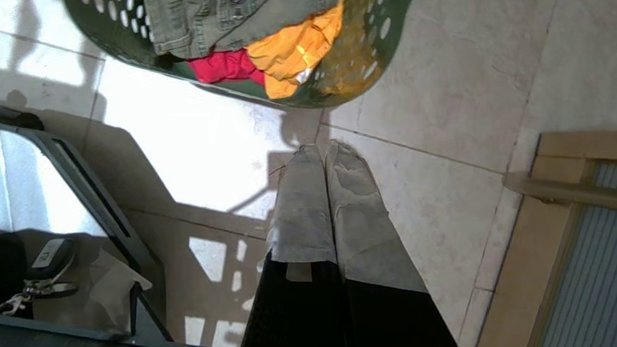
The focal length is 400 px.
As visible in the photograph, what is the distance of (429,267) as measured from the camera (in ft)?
2.27

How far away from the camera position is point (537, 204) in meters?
0.66

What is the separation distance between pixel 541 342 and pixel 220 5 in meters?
0.64

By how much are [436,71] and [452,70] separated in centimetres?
2.8

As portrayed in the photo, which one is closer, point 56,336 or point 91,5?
point 56,336

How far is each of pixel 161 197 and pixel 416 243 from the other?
420 mm

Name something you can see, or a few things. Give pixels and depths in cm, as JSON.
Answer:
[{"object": "clothes", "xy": [239, 2], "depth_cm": 48.9}, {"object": "red garment", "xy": [220, 65], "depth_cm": 55.3}]

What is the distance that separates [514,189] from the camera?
69.9 centimetres

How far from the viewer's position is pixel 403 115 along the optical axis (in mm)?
660

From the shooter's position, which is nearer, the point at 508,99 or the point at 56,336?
the point at 56,336

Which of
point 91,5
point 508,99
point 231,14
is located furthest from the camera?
point 508,99

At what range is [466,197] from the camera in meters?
0.69

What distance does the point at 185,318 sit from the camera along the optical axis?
63.4 cm

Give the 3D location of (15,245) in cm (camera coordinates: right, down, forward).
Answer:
(-26.9, 6.6, 35.5)

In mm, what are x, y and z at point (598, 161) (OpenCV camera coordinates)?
(408, -17, 581)

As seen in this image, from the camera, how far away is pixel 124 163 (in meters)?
0.59

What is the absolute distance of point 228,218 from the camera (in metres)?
0.63

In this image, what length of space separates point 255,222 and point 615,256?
488mm
